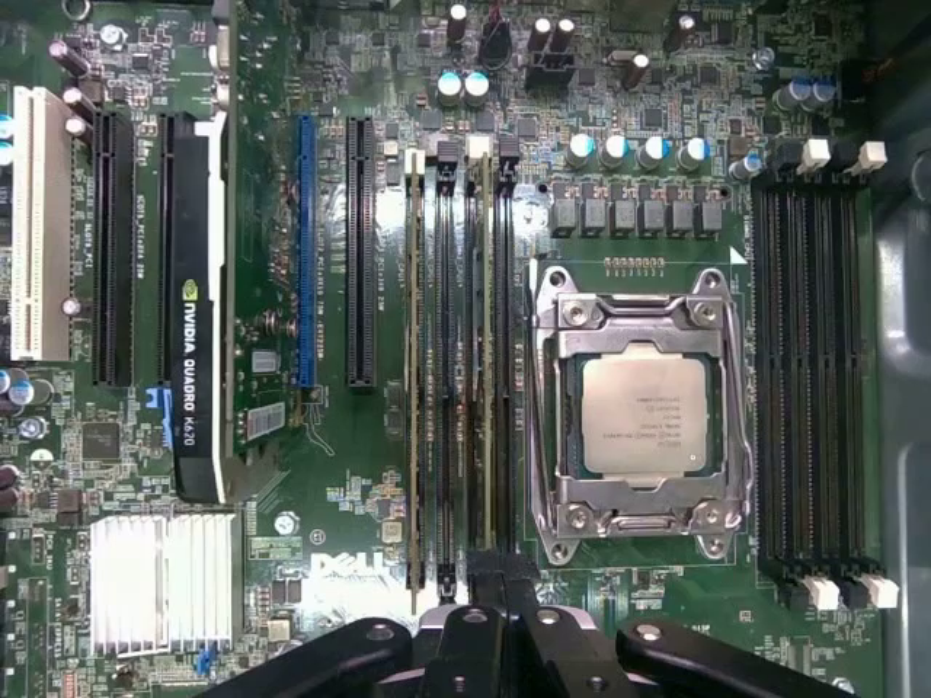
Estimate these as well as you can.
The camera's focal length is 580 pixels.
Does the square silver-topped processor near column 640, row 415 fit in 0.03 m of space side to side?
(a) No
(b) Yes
(a)
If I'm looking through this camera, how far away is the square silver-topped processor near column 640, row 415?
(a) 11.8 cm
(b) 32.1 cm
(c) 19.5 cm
(c)
